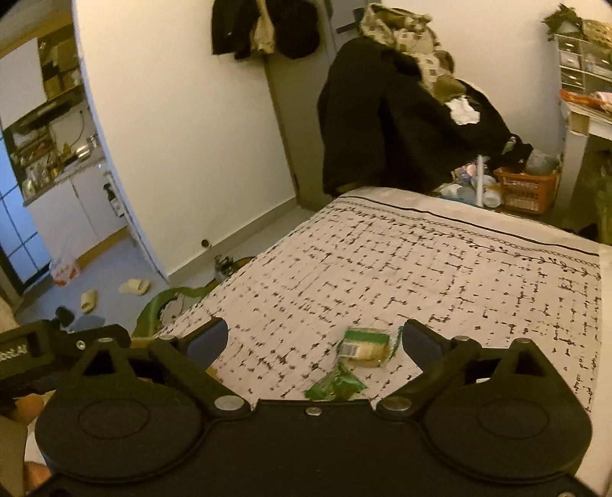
<question>Can you tell if the spot at (432, 247) is more than 0.6 meters away from the camera? Yes or no?</question>
<answer>No</answer>
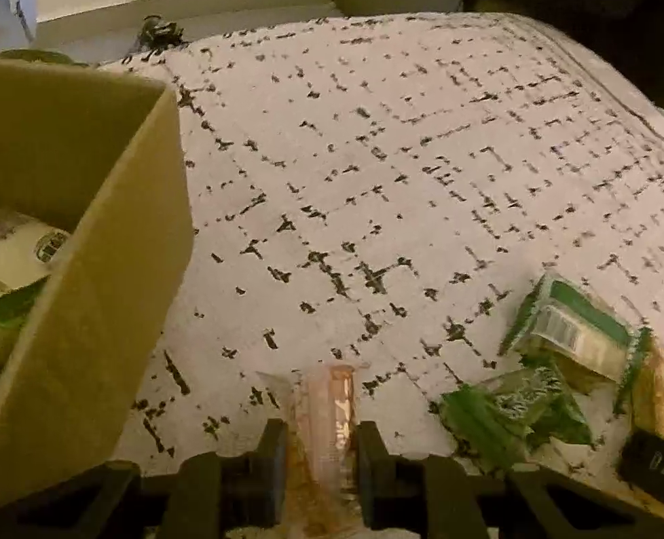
<question>Can you tell if the spot at (612, 220) is more than 0.5 meters away from the camera? Yes or no?</question>
<answer>No</answer>
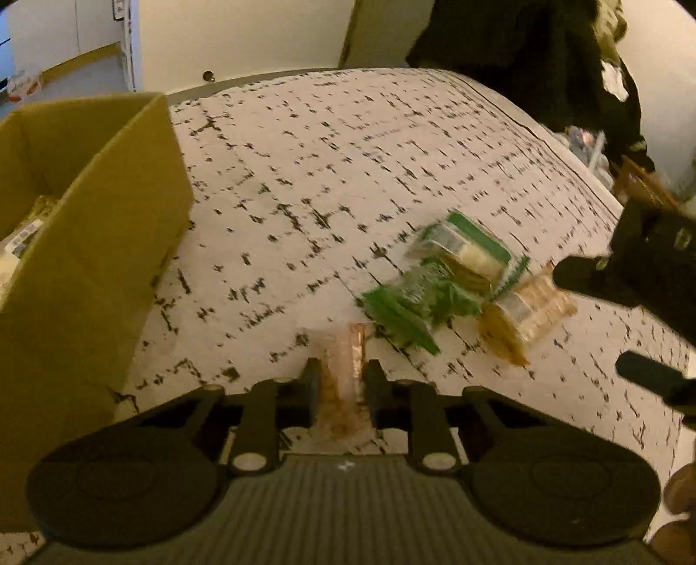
<question>Can you tell if the spot at (88, 316) is more than 0.04 meters away from the camera? Yes or no?</question>
<answer>Yes</answer>
